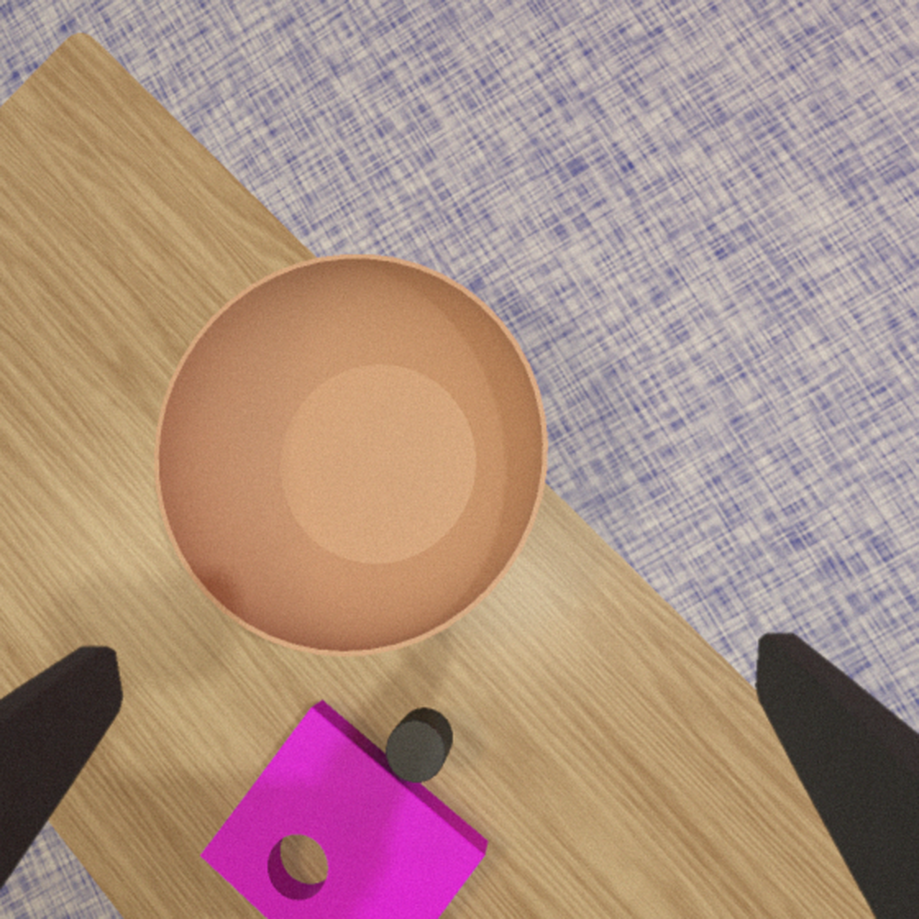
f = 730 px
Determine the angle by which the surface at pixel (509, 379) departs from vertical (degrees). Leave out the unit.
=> 28
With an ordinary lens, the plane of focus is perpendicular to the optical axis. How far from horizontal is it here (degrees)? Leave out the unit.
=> 10
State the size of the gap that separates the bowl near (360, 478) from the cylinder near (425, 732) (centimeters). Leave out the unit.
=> 4.0
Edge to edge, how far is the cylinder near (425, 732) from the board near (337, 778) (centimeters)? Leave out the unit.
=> 0.4
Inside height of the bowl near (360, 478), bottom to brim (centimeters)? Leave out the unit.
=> 5.1
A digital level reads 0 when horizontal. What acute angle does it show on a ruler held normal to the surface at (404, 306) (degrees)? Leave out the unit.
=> 33
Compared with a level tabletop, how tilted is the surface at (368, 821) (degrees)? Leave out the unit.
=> 0
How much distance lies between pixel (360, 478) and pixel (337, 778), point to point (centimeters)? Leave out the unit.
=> 12.8
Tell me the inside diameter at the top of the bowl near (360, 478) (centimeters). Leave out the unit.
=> 15.0
